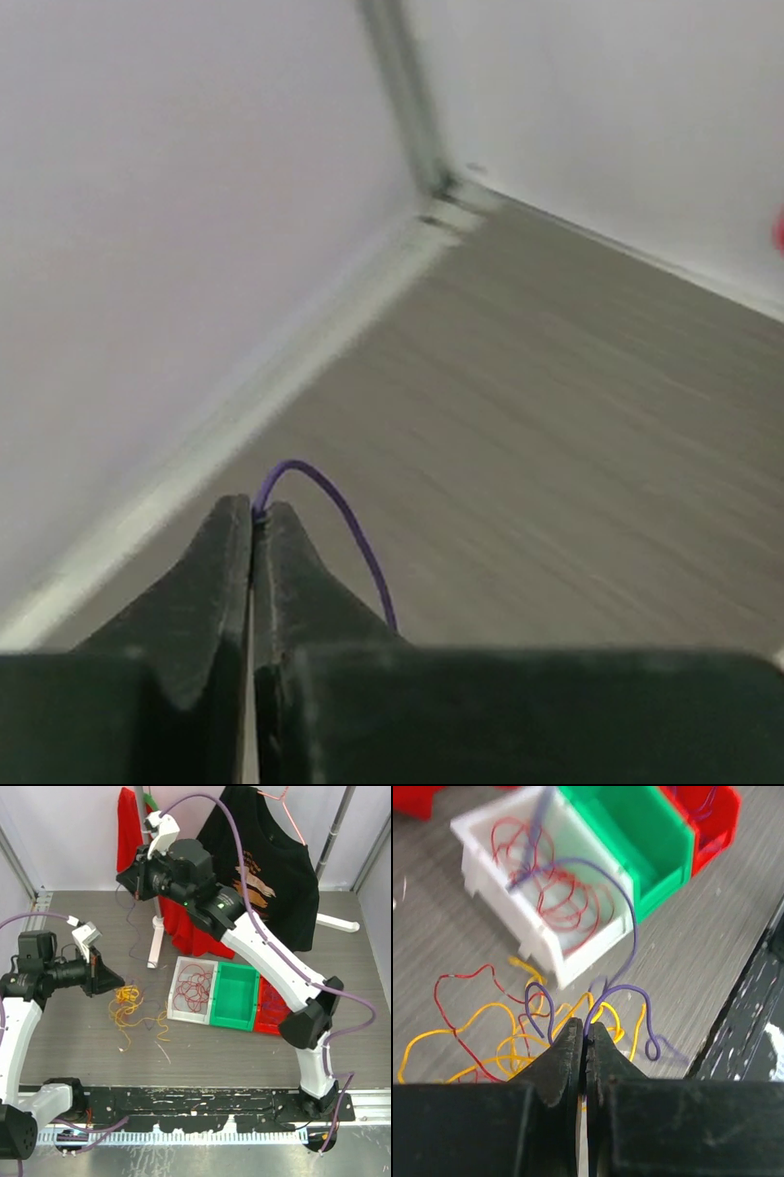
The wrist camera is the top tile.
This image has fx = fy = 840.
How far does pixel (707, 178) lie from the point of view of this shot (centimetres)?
59.6 cm
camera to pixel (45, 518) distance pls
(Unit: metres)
0.702 m
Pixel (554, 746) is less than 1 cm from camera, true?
No
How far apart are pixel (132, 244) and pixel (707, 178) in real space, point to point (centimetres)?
41.3 cm
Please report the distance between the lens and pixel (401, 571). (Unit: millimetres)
590 mm
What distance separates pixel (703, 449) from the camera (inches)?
23.1 in
